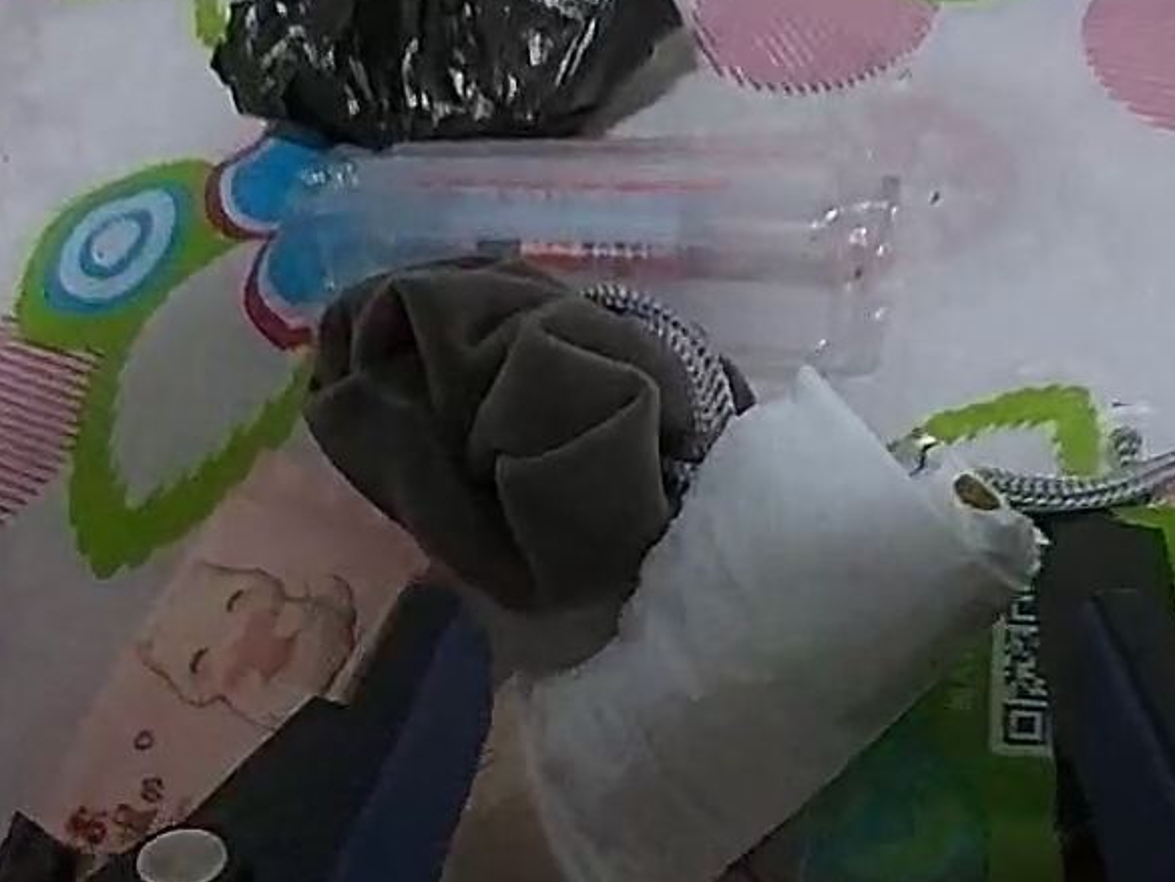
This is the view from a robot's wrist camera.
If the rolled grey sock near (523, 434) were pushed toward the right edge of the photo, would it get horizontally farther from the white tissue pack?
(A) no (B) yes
A
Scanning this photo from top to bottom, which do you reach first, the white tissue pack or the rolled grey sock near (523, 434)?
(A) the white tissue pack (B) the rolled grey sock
B
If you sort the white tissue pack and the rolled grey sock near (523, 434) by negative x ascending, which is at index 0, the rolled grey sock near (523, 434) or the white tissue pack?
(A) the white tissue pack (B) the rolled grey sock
A
